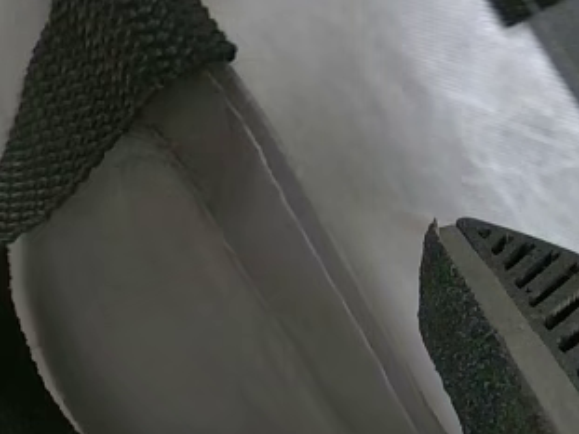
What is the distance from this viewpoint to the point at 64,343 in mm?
167

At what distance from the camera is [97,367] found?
0.16 m

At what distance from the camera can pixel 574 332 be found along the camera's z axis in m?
0.09

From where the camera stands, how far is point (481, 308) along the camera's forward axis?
0.09 meters

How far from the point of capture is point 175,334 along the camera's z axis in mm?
143

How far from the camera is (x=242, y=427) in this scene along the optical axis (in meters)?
0.14

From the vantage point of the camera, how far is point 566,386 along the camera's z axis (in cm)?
8.0

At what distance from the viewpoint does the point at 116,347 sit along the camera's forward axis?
0.16m
